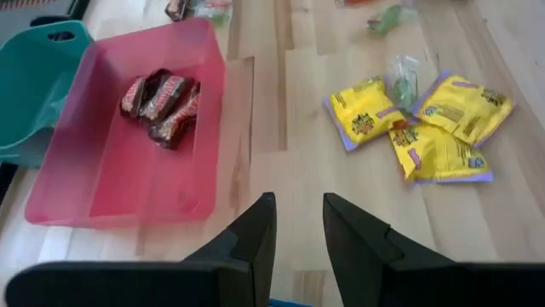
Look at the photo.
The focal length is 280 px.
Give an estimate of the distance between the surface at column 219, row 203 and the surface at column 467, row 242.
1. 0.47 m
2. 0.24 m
2
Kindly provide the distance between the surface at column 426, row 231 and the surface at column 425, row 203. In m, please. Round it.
0.03 m.
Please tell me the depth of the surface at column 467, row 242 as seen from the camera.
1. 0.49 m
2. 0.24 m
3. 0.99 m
2
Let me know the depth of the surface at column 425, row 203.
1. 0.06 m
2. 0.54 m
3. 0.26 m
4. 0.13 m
3
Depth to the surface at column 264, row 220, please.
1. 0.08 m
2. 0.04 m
1
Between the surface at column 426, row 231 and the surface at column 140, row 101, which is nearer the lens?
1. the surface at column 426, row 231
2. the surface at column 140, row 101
1
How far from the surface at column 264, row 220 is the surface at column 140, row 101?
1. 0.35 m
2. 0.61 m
1
